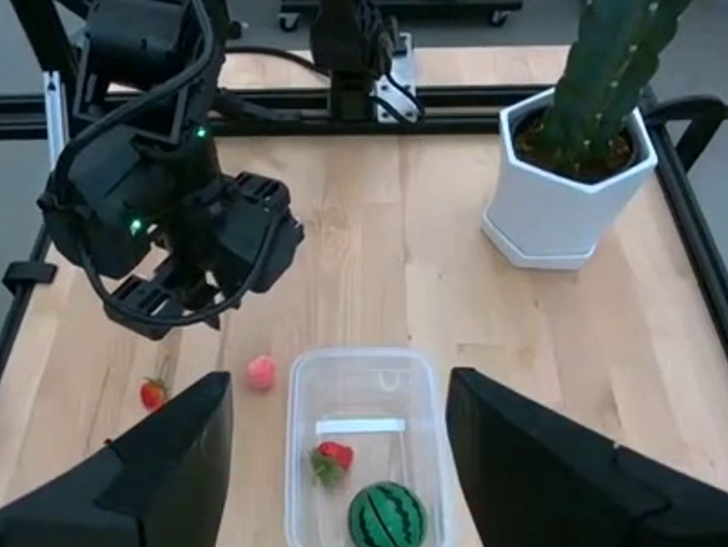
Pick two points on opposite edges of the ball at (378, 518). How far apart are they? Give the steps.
Real span ~ 6.0 cm
Endpoints: (349, 518), (425, 518)
Span in pixels = 425 - 349 = 76 px
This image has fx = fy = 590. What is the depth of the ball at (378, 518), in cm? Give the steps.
Distance = focal length * real span / span in pixels = 590 * 6.0 / 76 = 46.6 cm
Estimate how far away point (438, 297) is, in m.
0.620
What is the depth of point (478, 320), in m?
0.600
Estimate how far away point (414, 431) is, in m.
0.541
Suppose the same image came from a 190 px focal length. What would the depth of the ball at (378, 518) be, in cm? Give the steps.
Distance = focal length * real span / span in pixels = 190 * 6.0 / 76 = 15.0 cm
